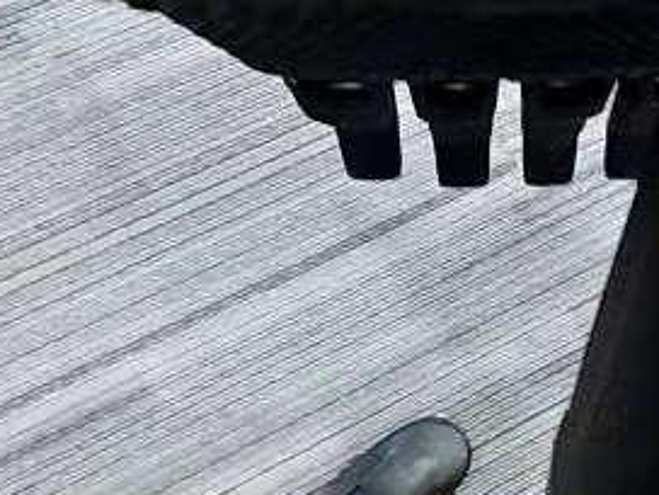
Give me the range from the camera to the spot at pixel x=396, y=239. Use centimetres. Around 61.4 cm.
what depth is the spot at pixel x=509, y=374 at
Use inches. Around 23.0 in.
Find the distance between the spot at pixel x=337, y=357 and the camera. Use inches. Around 23.7 in.
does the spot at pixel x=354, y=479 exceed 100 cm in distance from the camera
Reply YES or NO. NO.
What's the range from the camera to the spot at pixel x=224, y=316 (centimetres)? Around 61.4 cm.
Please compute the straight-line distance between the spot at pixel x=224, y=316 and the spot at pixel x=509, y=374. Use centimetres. Around 23.2 cm.
